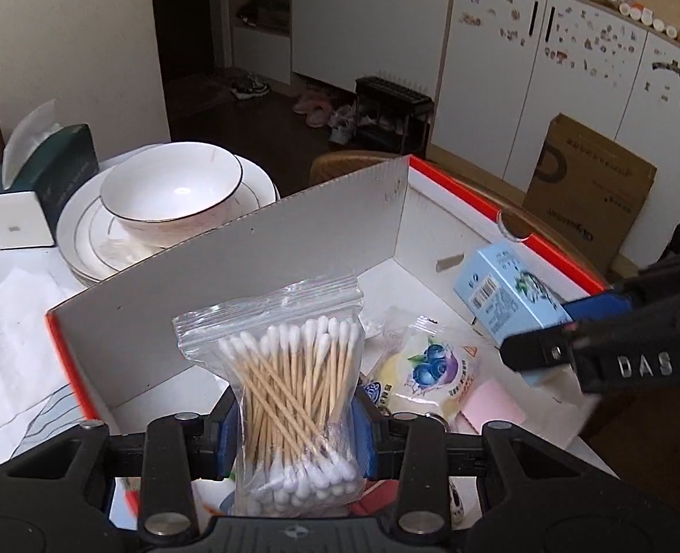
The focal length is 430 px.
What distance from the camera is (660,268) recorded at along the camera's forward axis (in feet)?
0.579

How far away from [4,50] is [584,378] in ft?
4.011

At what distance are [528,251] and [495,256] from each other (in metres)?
0.082

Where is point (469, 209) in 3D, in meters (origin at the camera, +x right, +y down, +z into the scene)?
(0.095, -0.048, 0.304)

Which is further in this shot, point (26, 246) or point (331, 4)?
point (331, 4)

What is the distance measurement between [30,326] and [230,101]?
249.9 centimetres

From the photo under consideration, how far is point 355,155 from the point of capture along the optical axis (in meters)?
0.496

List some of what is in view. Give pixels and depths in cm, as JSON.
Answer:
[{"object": "white bowl", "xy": [172, 189], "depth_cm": 35.0}, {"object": "blueberry-printed packet", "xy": [432, 369], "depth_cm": 26.7}, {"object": "dark green tissue box", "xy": [39, 184], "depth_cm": 34.1}, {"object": "open cardboard box", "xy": [241, 253], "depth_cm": 27.2}]

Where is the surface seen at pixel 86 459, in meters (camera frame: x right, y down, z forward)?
(-0.050, 0.037, 0.071)

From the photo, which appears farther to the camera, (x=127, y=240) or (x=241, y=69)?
(x=241, y=69)

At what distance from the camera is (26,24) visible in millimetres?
722

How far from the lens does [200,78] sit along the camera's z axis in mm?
2728

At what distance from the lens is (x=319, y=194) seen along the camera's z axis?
0.954 feet

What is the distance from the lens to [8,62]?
74.2 cm

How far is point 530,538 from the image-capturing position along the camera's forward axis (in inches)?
2.07

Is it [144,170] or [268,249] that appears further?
[144,170]

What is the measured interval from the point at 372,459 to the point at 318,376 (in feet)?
0.164

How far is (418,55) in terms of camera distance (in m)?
1.803
